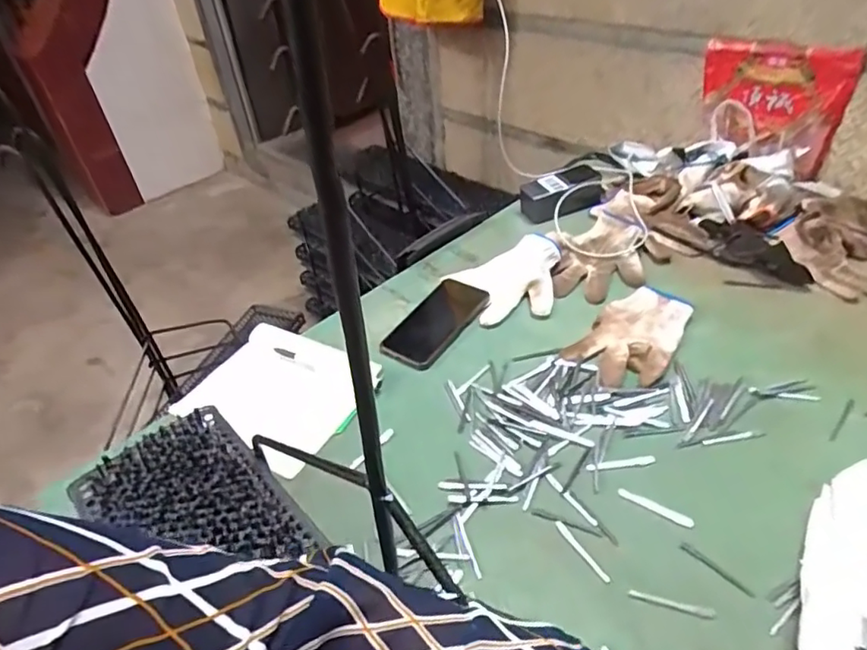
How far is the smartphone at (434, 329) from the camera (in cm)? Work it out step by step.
Opposite edges: (398, 361), (473, 286)
Physical size across the view ≈ 14.1 cm
Size in the image = √((473 - 398)² + (361 - 286)²) = 106 px
Focal length ≈ 570 px
Distance = focal length · physical size / size in the image = 570 · 14.1 / 106 = 75.8 cm
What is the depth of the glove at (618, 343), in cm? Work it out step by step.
Opposite edges: (665, 294), (602, 386)
Physical size across the view ≈ 13.7 cm
Size in the image = √((665 - 602)² + (386 - 294)²) = 112 px
Distance = focal length · physical size / size in the image = 570 · 13.7 / 112 = 69.7 cm
